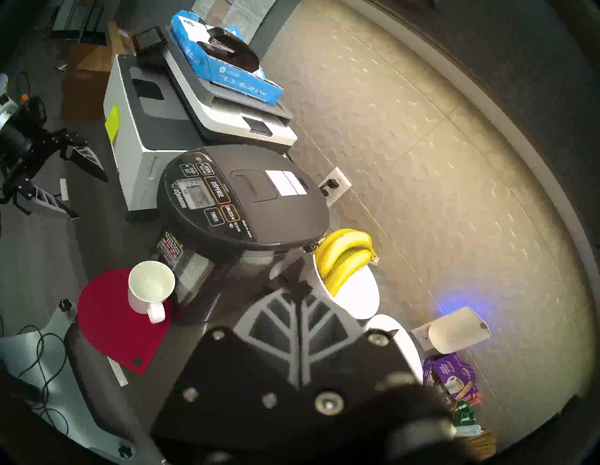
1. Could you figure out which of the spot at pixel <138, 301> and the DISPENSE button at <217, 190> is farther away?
spot at pixel <138, 301>
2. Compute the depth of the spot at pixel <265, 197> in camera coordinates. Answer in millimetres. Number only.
319
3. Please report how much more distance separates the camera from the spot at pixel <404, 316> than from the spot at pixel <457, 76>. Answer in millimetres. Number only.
250
